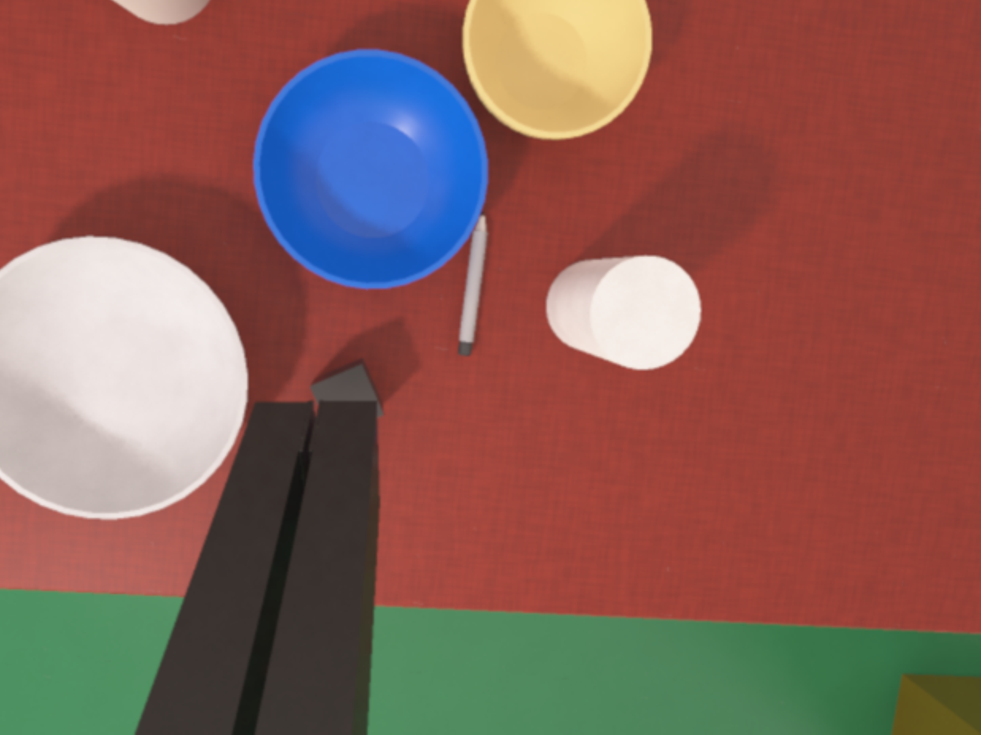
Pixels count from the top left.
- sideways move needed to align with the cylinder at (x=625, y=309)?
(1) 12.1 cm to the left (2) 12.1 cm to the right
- 2
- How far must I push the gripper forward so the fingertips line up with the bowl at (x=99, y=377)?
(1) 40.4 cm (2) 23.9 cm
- 2
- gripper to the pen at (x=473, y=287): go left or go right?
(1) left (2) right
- 2
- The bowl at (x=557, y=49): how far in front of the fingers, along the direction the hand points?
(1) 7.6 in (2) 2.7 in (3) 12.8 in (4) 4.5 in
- 3
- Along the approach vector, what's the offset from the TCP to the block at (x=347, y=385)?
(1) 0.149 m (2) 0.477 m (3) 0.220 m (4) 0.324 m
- 3
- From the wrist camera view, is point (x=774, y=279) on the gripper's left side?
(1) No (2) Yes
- 1
